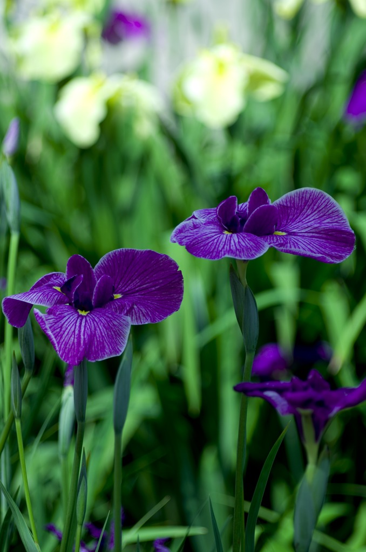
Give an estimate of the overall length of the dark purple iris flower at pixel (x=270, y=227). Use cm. Roughly 13.2 cm.
